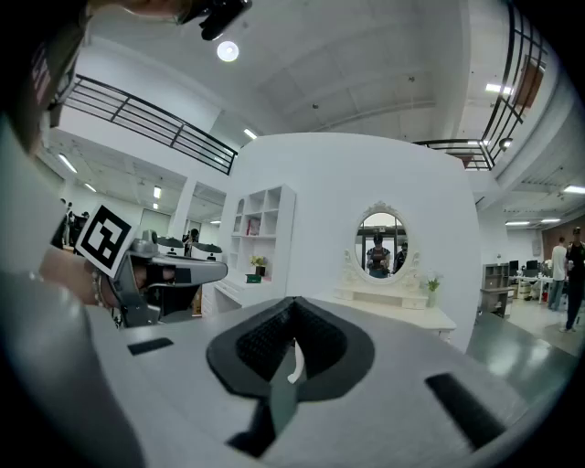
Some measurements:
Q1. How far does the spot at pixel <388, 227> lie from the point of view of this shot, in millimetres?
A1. 1066 millimetres

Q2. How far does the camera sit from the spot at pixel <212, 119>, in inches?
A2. 119.3 inches

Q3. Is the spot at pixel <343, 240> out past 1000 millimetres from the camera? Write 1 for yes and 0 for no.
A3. 1

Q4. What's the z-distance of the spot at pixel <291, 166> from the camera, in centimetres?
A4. 196.0 centimetres

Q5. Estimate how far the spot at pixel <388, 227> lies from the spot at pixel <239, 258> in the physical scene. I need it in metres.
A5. 1.798 metres

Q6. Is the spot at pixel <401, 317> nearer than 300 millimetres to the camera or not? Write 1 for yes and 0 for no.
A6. 0

